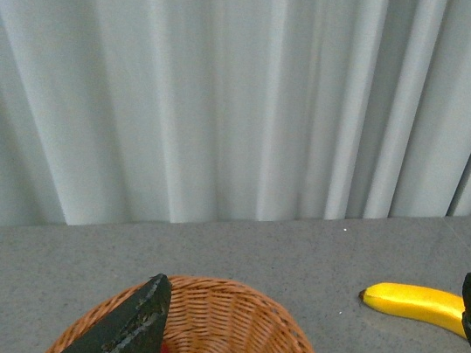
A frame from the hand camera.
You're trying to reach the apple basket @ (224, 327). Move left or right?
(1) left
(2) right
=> 1
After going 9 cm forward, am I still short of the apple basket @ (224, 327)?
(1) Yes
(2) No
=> 1
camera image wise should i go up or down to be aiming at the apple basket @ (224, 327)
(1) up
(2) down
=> 2
